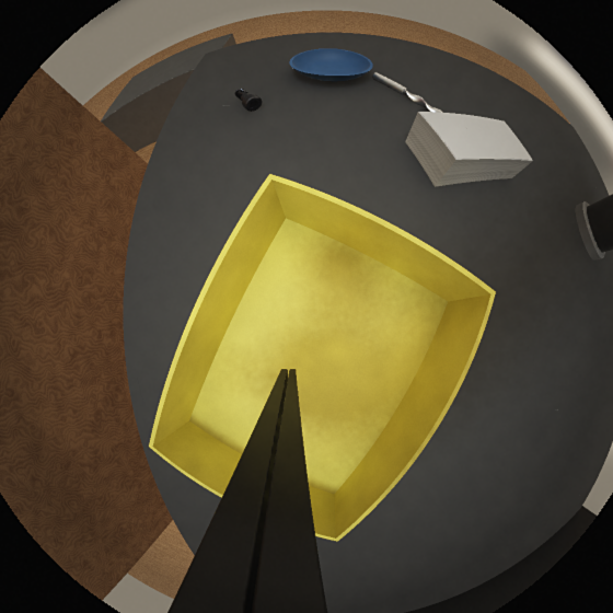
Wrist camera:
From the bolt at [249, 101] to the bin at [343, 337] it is 23.2 centimeters.
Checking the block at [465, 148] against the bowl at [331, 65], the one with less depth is the block.
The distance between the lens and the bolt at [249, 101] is 14.6 centimeters.
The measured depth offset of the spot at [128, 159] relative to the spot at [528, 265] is 26.4 centimeters.
